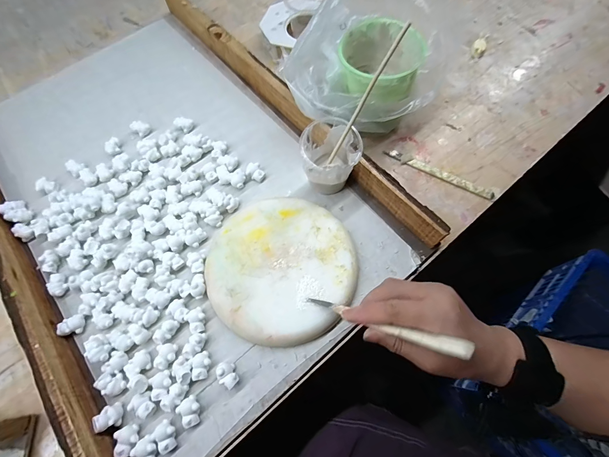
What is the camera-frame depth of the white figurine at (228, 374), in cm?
29.5
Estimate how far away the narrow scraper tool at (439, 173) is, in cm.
39.2
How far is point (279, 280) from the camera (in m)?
0.328
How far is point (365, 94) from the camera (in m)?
0.304
